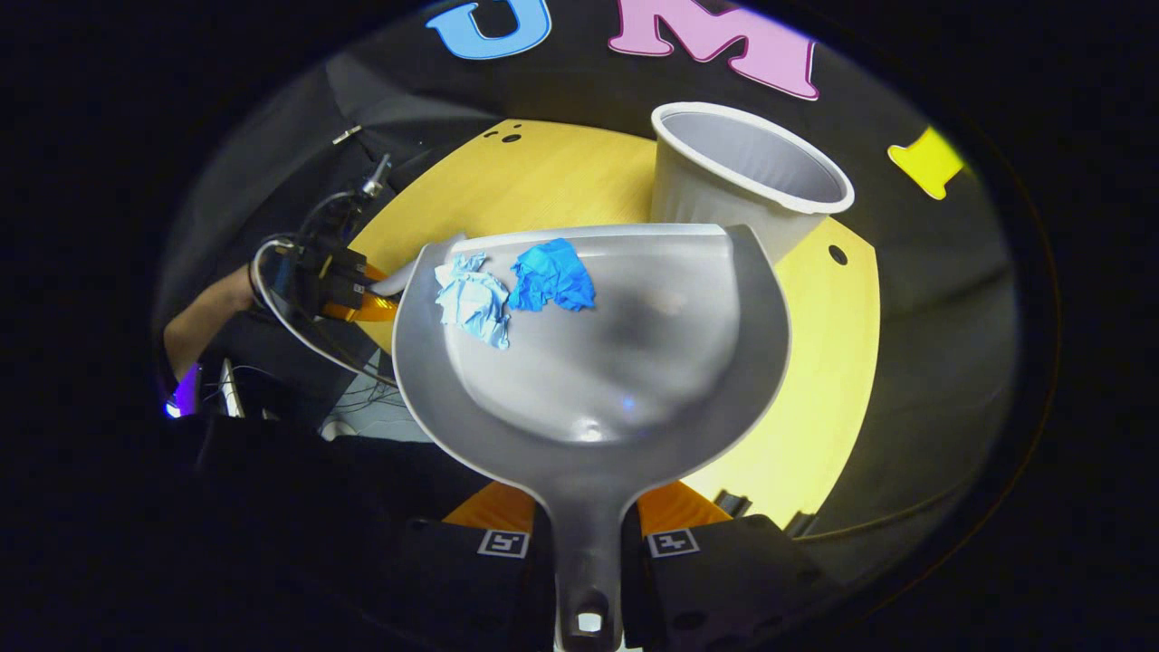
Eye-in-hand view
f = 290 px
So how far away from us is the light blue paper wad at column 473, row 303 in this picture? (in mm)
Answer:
164mm
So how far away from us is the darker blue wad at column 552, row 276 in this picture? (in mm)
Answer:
166mm
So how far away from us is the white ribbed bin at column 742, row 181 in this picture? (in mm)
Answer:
129mm
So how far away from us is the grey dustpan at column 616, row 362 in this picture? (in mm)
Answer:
155mm
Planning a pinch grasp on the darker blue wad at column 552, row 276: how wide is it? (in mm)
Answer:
44mm
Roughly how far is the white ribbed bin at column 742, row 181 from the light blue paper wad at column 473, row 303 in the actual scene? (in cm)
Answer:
18.3cm
